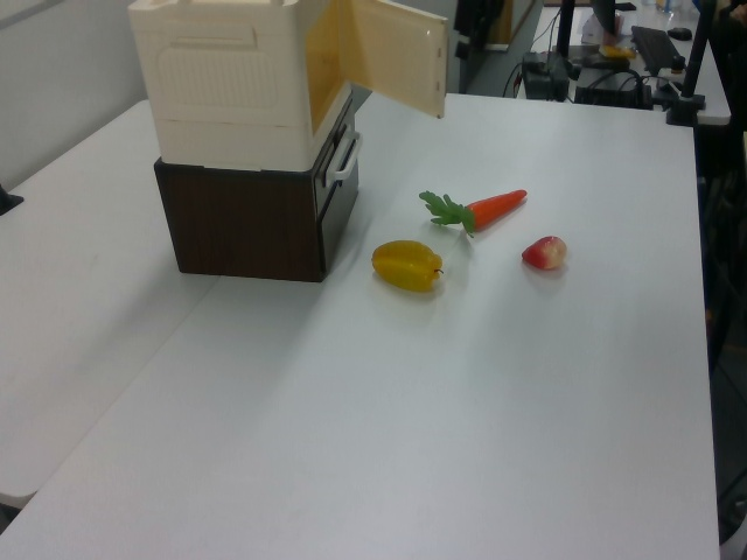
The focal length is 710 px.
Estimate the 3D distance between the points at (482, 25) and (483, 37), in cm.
1.9
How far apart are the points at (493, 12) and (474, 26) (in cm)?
5.9
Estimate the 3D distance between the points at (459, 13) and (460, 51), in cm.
6.7
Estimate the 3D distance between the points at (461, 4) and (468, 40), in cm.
6.3
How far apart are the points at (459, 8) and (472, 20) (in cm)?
2.4
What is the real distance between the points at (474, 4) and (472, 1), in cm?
0.5
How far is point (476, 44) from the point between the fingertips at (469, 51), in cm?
2.8
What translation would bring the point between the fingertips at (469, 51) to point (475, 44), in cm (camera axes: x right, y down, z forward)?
1.2, -1.7, 1.9
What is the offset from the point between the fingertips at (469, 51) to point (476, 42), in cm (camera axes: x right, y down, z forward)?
1.3, -2.0, 1.6
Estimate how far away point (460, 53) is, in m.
1.067
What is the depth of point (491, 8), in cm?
107.4
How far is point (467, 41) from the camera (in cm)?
105.2
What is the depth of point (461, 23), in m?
1.046
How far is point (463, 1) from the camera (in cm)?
99.8
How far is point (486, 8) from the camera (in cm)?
102.8
